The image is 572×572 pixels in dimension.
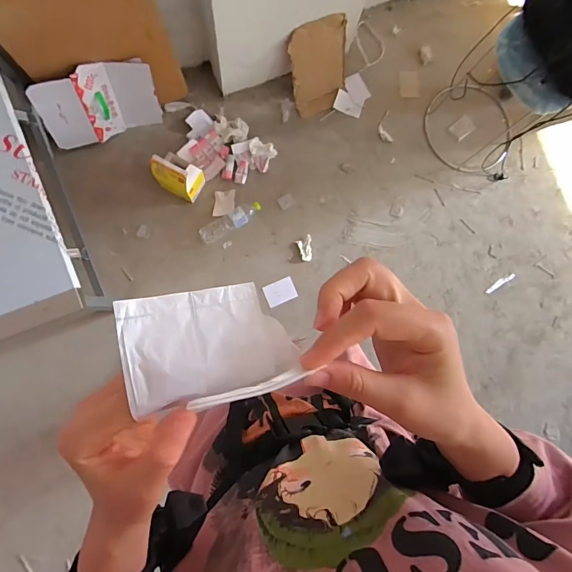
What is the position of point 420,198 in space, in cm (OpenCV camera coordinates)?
(54.4, -35.3, 158.3)

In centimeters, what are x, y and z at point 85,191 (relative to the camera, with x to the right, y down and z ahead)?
(-73.0, -34.3, 143.1)

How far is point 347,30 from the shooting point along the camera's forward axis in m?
1.41

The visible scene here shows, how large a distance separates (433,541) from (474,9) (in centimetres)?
207.5

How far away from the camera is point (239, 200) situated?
58.30 inches

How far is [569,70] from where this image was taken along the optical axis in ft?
3.22

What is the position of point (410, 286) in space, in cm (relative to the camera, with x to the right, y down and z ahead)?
(50.7, 0.4, 160.3)

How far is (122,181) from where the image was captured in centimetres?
145.1

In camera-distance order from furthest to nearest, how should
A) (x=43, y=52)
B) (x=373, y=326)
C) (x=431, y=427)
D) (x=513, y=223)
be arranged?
1. (x=513, y=223)
2. (x=43, y=52)
3. (x=431, y=427)
4. (x=373, y=326)

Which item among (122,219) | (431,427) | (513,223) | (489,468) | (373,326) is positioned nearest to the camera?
(373,326)

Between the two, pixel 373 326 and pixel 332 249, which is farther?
pixel 332 249

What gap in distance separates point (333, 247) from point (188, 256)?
55.9cm

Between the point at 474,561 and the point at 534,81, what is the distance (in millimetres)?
1261

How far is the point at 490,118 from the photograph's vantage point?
160.1cm

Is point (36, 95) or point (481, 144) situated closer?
point (36, 95)

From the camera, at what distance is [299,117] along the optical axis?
154.2cm

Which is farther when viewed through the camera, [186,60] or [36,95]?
[186,60]

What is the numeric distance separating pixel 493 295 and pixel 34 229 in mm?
1620

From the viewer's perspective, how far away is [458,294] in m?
1.59

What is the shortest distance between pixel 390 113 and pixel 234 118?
66.0cm

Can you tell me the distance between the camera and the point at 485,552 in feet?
0.70

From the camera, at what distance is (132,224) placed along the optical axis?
1.45 m

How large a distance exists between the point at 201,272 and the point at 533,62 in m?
1.21
